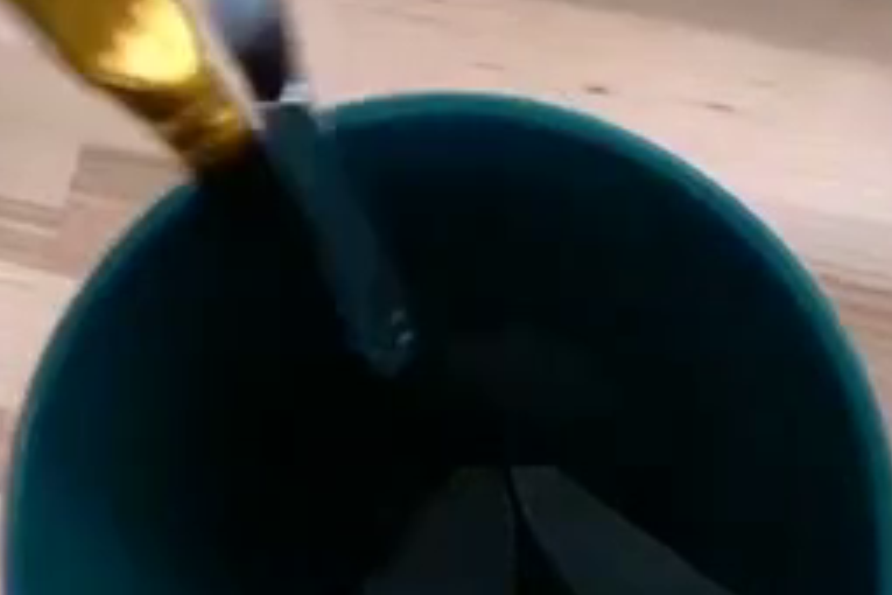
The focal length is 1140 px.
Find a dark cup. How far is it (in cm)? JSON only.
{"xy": [225, 467], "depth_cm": 13.6}
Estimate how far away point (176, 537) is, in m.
0.13
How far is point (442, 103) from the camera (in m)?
0.10
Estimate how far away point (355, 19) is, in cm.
21.8
